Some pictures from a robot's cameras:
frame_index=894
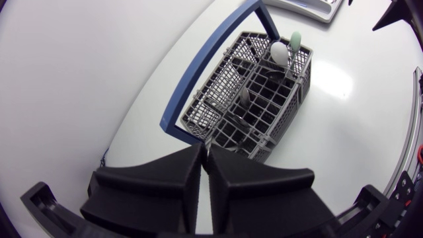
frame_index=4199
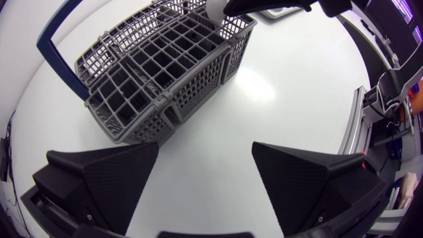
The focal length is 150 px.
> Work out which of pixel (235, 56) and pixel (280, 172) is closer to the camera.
pixel (280, 172)
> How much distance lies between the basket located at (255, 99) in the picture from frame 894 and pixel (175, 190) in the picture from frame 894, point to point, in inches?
about 7.6 in
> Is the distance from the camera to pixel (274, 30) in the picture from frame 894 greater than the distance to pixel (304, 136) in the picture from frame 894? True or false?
false
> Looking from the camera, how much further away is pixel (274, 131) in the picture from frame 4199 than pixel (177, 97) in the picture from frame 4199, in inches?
about 3.2 in
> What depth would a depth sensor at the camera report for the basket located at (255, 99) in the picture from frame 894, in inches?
about 8.2 in
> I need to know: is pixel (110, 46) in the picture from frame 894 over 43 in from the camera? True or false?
false
